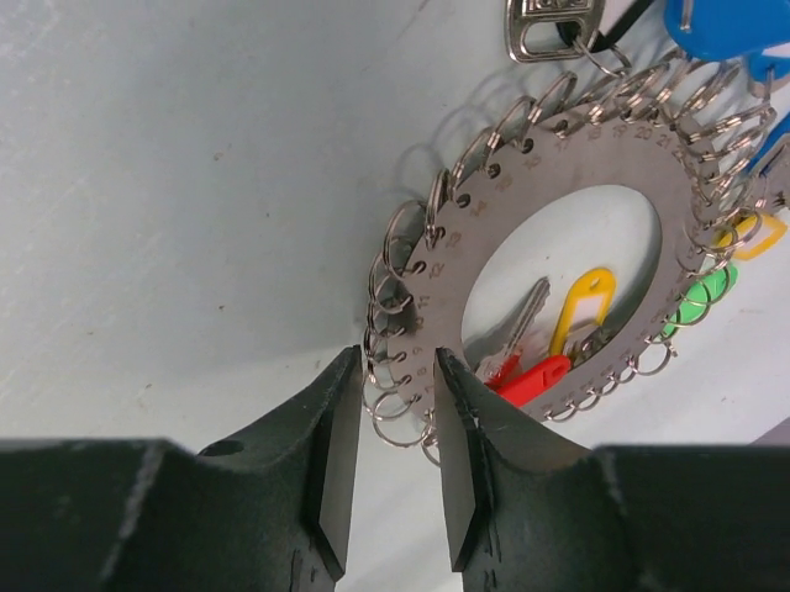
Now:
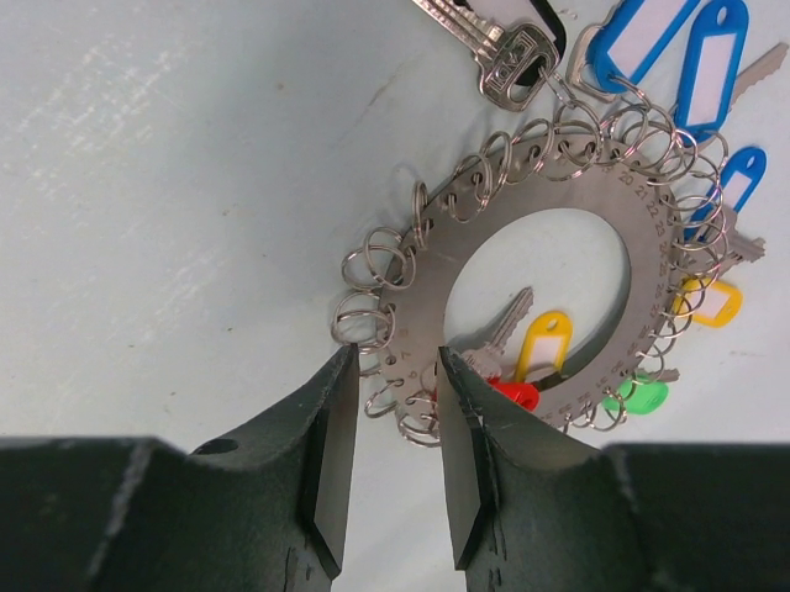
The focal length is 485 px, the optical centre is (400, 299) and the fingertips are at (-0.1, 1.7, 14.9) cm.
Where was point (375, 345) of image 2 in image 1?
[393, 333]
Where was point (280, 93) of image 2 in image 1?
out of view
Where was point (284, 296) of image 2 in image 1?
[291, 266]
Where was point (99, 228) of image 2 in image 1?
[33, 177]
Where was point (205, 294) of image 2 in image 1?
[189, 264]
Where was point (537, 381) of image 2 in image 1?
[577, 344]
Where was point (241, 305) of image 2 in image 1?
[236, 277]
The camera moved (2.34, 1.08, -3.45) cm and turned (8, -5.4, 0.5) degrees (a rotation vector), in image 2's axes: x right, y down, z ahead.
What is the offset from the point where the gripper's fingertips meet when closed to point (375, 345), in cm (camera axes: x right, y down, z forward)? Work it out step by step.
Same point in image 1: (393, 333)
Lens distortion: small
Without the rotation = (393, 333) rotated by (-8, 5.4, -0.5) degrees = (440, 402)
Parallax in x = 440 − 375 = 65 px
Pixels from centre = 440 − 400 = 40 px
Depth = (focal length × move right − pixels from centre × move ahead) ÷ parallax = (485 × 2.34 − 40 × (-3.45)) ÷ 65 = (1134.9 − (-138)) ÷ 65 = 1272.9 ÷ 65 = 19.6 cm
Right of the camera = (x − centre x) × depth ÷ focal length = (375 − 400) × 19.6 ÷ 485 = -1.0 cm
Down from the camera = (y − centre y) × depth ÷ focal length = (345 − 299) × 19.6 ÷ 485 = 1.9 cm
Offset = (right, down, depth) − fingertips = (-1.0, 1.9, 19.6) − (-0.1, 1.7, 14.9) = (-0.9, 0.2, 4.7) cm
If I closed now, would that point be between the fingertips? no
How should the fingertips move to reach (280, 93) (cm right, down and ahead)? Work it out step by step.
Same point in image 1: out of view, so can't triangulate
Depth ≈ 13.7 cm
Right of the camera = (x − centre x) × depth ÷ focal length = (280 − 400) × 13.7 ÷ 485 = -3.4 cm
Down from the camera = (y − centre y) × depth ÷ focal length = (93 − 299) × 13.7 ÷ 485 = -5.8 cm
Offset = (right, down, depth) − fingertips = (-3.4, -5.8, 13.7) − (-0.1, 1.7, 14.9) = (-3.3, -7.5, -1.2) cm
If I closed now, would that point be between the fingertips? no
